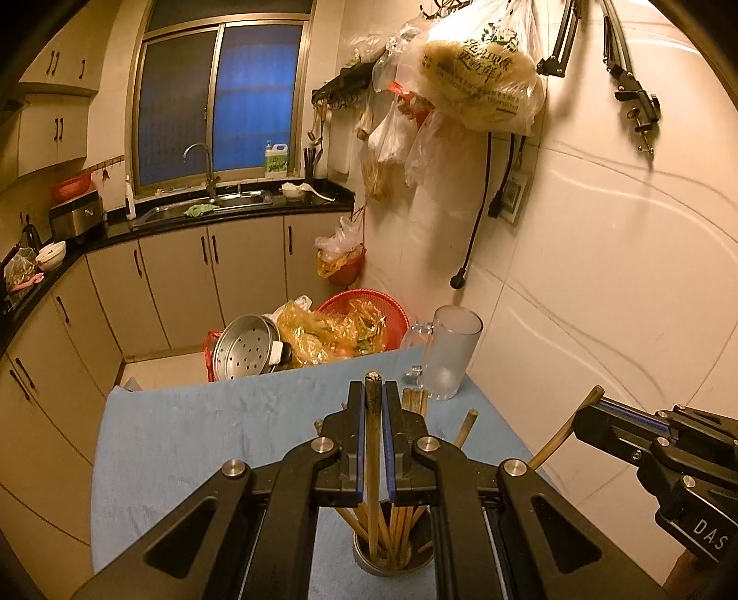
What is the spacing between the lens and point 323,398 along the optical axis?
450mm

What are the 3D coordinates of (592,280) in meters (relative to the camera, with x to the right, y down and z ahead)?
(0.366, -0.059, 0.354)

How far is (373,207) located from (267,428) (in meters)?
0.956

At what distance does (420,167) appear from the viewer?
1.716ft

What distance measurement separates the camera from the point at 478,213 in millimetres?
557

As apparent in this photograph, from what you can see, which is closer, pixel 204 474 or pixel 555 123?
pixel 204 474

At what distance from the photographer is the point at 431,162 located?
1.679 feet

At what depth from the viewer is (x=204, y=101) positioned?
1.135 meters

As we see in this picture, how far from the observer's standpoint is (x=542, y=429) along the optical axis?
47.3cm

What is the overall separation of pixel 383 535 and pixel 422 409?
5.65 inches

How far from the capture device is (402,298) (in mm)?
988

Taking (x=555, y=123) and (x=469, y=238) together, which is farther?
(x=469, y=238)

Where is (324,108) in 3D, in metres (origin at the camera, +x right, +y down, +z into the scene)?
(-0.251, -1.171, 1.261)

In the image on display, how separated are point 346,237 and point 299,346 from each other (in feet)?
1.814

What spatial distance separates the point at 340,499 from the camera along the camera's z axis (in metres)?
0.067

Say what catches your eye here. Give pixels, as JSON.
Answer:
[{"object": "single wooden chopstick", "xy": [372, 443]}, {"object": "metal holder", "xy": [392, 561]}]

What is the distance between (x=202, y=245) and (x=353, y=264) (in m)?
0.711

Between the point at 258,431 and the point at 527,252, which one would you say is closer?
the point at 258,431
